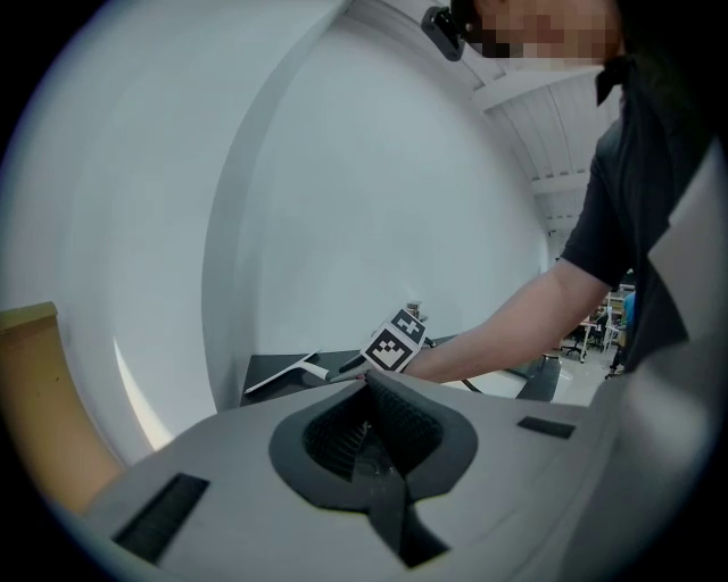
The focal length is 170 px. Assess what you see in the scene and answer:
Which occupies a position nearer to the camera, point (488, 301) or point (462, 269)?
point (462, 269)

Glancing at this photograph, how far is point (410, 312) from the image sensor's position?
555 mm

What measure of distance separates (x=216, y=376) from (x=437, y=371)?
38.7cm

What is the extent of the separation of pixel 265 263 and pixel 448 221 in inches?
28.72

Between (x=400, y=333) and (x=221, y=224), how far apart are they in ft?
1.142

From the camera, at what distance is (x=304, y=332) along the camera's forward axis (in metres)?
0.453

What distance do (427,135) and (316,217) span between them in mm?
665

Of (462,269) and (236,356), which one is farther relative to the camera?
(462,269)

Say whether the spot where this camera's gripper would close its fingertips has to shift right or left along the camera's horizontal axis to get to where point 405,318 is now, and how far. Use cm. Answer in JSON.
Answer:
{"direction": "right", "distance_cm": 5.9}

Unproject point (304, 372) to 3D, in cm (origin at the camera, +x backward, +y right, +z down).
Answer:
(-36.1, -13.9, 18.8)

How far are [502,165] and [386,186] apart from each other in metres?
1.320

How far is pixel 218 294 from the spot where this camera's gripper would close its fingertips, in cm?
32.6

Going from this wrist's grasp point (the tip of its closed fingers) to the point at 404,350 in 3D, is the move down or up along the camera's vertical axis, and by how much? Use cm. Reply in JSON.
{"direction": "down", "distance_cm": 3.5}

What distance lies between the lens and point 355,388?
0.093 m

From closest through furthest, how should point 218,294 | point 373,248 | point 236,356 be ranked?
1. point 218,294
2. point 236,356
3. point 373,248

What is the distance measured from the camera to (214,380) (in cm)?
22.4

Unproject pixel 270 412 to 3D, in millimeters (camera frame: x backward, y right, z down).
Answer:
(-61, -42, 54)

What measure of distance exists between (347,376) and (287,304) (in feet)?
0.811

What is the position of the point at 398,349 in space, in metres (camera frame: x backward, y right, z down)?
(-0.243, 0.050, 0.087)

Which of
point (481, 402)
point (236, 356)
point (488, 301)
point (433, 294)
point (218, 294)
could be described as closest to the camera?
point (481, 402)

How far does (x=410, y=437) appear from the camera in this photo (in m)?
0.066

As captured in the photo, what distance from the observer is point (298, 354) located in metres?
0.450

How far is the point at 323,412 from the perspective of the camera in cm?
6.5

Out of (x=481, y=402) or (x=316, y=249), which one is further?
(x=316, y=249)

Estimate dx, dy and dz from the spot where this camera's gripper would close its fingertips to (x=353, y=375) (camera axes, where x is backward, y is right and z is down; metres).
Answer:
(-0.174, -0.029, 0.097)

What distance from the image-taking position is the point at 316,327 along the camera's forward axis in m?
0.469

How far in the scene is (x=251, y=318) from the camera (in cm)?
38.1
